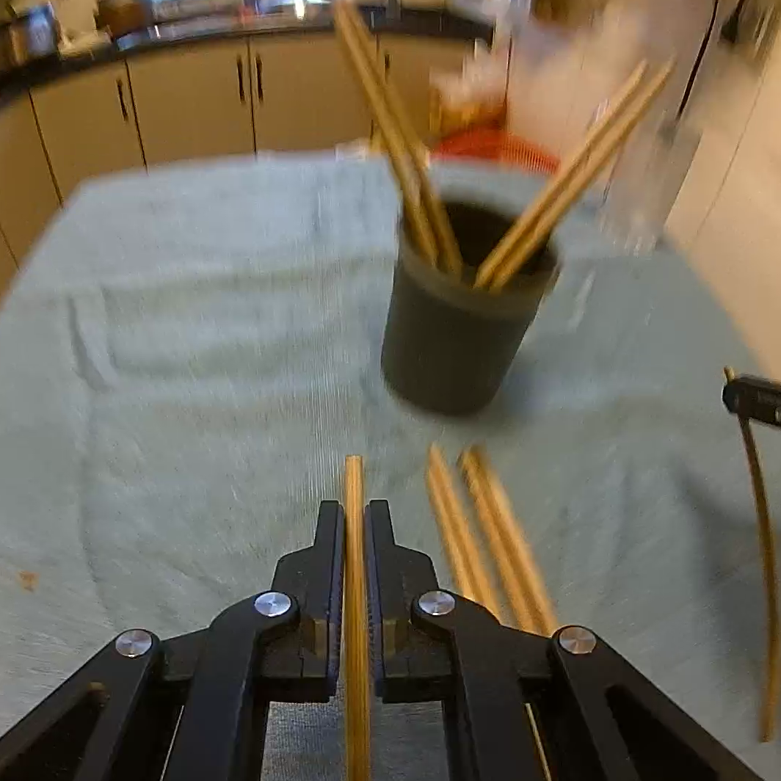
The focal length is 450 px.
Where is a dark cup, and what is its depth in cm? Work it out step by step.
Position in the image: (453, 337)
Opposite edges: (391, 299), (533, 318)
Size in pixels = √((533 - 391)² + (318 - 299)²) = 143 px
Physical size ≈ 7.5 cm
Distance from the camera = focal length · physical size / size in pixels = 450 · 7.5 / 143 = 23.6 cm
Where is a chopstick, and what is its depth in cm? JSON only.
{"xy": [522, 244], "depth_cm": 19.1}
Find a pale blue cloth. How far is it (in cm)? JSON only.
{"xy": [167, 393], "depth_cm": 26.3}
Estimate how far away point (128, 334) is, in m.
0.291
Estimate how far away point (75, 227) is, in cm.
37.8
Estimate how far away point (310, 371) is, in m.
0.279
